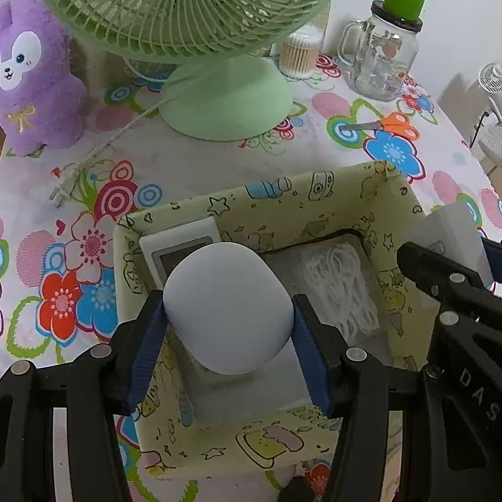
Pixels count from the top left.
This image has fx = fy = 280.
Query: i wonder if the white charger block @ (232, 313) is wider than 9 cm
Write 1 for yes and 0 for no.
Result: 0
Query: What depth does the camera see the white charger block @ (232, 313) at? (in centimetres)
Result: 10.4 cm
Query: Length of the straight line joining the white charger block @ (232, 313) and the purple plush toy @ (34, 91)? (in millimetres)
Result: 320 mm
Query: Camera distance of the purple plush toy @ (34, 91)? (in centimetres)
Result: 24.2 cm
